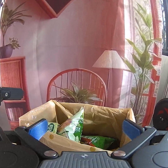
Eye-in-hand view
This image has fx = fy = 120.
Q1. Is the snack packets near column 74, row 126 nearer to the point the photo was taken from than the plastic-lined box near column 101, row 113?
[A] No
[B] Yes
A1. [B]

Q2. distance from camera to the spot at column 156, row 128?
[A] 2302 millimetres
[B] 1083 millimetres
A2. [B]

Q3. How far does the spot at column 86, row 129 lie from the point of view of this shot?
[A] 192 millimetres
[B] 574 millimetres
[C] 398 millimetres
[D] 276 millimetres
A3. [C]

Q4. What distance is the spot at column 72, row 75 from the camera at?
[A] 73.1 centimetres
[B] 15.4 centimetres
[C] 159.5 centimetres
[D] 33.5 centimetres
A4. [A]

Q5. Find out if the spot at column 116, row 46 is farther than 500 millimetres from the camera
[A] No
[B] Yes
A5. [B]

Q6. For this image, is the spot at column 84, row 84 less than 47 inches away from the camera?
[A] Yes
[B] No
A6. [A]

